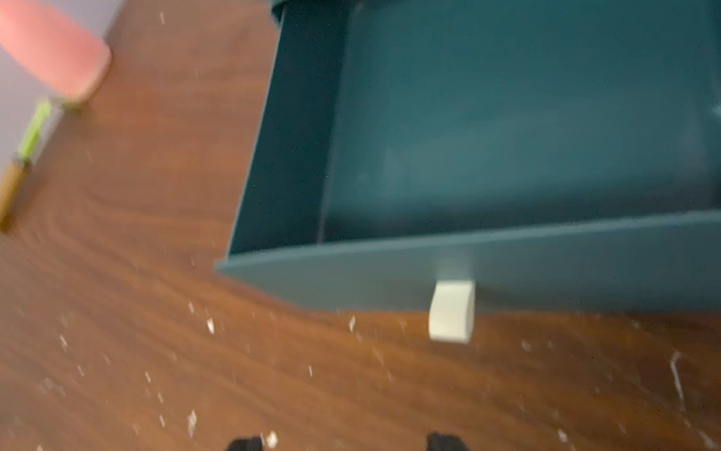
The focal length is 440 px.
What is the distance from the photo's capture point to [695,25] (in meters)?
0.179

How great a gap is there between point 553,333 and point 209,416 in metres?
0.174

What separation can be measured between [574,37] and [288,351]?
0.622 feet

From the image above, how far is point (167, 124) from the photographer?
39.3 centimetres

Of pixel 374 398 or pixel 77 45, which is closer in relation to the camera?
pixel 374 398

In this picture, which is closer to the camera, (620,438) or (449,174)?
(620,438)

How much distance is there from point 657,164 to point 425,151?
0.092 m

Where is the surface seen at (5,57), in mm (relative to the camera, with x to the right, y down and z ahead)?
(-468, -206, 535)

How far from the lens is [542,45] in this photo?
0.685ft

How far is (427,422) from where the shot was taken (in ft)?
0.584

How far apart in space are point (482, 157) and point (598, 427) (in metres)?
0.106

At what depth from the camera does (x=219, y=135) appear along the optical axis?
341 millimetres

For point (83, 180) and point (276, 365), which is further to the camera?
point (83, 180)

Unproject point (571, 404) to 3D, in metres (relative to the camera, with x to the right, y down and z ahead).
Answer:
(0.070, 0.056, 0.158)

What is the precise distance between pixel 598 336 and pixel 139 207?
0.338 m

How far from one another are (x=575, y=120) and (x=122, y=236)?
336mm

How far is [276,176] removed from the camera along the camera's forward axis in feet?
0.722

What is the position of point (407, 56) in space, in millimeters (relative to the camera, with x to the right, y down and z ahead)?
(26, -89, 250)

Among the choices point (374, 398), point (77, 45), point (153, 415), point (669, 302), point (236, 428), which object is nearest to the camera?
point (669, 302)

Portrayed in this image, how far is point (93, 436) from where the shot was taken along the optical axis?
27.7 centimetres

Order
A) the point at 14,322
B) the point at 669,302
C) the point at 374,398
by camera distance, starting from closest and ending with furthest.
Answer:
the point at 669,302 < the point at 374,398 < the point at 14,322

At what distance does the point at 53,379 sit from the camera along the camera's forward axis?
32.6 centimetres

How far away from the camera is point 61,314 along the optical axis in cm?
35.9
